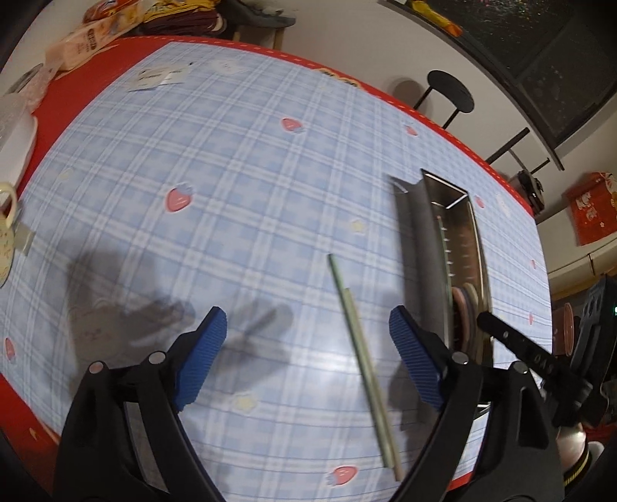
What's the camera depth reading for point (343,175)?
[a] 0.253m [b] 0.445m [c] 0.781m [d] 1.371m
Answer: a
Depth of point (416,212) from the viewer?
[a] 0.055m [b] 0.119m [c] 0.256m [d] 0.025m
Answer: c
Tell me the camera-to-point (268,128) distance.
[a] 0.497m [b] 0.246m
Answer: b
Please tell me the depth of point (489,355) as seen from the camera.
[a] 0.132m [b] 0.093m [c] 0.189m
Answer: c
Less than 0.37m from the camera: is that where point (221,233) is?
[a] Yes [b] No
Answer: a
